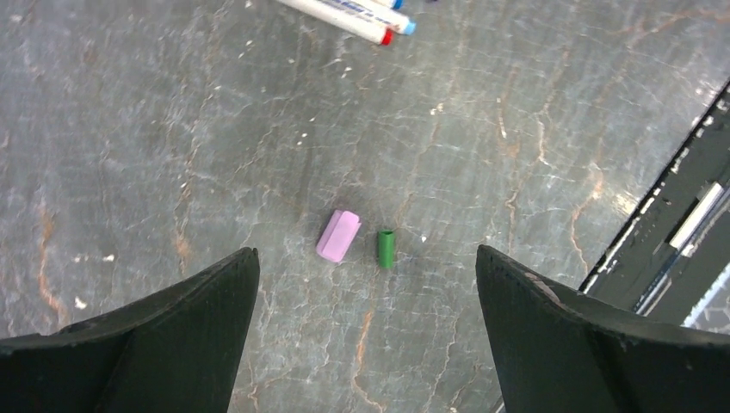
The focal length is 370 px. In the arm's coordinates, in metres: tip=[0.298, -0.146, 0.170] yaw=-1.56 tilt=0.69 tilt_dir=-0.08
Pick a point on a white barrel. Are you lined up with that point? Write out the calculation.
White barrel: pixel (376, 33)
Going straight down, the gripper lands at: (352, 192)
Offset right in the image: about 0.018 m
Offset up in the image: about 0.119 m
Image right, in the arm's axes = (cos(yaw), sin(yaw)) = (cos(-1.56), sin(-1.56)) = (0.011, -1.000)
Image up, in the arm's axes = (-sin(yaw), cos(yaw)) = (1.000, 0.011)
Move = offset right * image right + offset up * image up = 0.018 * (0.011, -1.000) + 0.119 * (1.000, 0.011) = (0.119, -0.017) m
New position = tip + move = (0.298, -0.146) + (0.119, -0.017) = (0.417, -0.163) m
Length of the move = sqrt(0.119^2 + (-0.017)^2) = 0.120 m
Lined up (within 0.02 m)? 0.120 >= 0.02, so no
